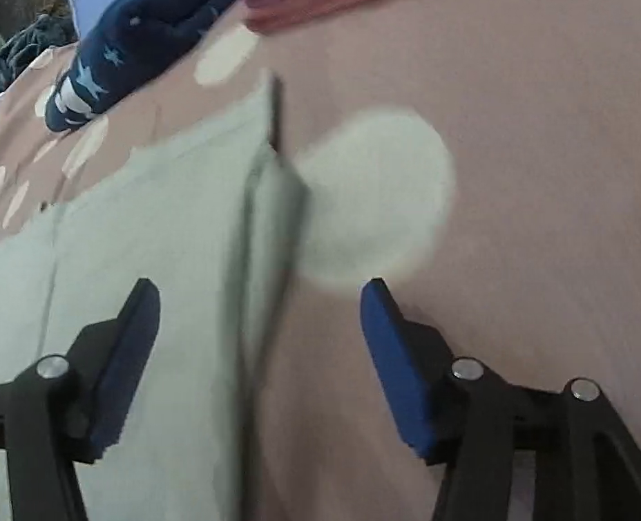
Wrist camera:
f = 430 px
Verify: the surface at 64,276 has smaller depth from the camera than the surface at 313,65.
Nope

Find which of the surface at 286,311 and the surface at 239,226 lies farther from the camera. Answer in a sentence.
The surface at 239,226 is farther.

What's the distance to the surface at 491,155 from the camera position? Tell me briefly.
Roughly 13.3cm.

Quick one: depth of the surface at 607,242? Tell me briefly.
About 10.1cm.

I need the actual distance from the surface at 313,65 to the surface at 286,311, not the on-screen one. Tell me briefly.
Approximately 12.8cm.

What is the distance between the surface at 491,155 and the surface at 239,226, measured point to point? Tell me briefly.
About 10.5cm.

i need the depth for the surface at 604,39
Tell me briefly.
About 11.7cm.

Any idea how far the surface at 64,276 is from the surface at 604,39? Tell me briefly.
Around 35.4cm.

